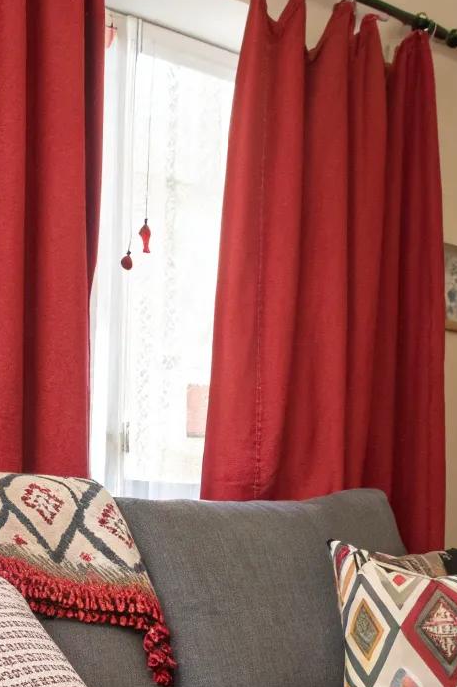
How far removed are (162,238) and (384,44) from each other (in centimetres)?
90

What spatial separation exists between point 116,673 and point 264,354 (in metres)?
1.12

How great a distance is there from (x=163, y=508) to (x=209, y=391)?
64 cm

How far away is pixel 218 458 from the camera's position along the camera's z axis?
10.0 ft

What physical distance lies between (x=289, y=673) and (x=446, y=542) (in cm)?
135

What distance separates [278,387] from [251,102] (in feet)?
2.23

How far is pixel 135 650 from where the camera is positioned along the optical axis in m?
2.26

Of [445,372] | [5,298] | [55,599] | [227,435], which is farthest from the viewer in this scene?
[445,372]

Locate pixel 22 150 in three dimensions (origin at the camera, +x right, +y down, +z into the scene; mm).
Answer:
(-400, -371, 2613)

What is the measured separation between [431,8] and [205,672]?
2.22 meters

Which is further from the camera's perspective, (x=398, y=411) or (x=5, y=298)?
(x=398, y=411)

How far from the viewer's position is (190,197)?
3.36 meters

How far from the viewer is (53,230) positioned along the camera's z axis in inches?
105

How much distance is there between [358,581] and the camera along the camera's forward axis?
253cm

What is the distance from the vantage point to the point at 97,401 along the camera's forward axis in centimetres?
309

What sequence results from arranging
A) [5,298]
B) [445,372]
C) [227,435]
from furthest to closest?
[445,372] > [227,435] > [5,298]

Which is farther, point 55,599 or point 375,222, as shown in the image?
point 375,222

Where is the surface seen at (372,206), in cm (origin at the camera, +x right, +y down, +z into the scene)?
(37, -35, 341)

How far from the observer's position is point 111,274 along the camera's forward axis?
316 centimetres

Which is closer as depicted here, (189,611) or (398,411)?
(189,611)

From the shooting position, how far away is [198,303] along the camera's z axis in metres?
3.33

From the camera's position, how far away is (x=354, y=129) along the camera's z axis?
11.3 ft

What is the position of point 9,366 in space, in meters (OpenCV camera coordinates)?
(-0.42, 0.05, 2.52)
